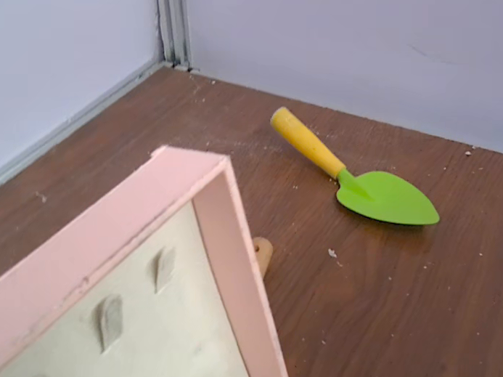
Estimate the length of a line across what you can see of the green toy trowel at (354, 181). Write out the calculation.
Actual span ≈ 16.4 cm
Endpoints: (287, 140), (426, 225)
Span in the image = √((426 − 287)² + (225 − 140)²) = 163 px
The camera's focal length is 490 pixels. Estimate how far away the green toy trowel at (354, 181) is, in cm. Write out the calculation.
Depth = focal length × actual span ÷ span in the image = 490 × 16.4 ÷ 163 = 49.3 cm
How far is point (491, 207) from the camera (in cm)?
47.0
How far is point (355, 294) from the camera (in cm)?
40.6
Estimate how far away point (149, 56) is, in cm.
73.6
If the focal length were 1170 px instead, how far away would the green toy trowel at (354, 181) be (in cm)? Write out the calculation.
Depth = focal length × actual span ÷ span in the image = 1170 × 16.4 ÷ 163 = 117.7 cm
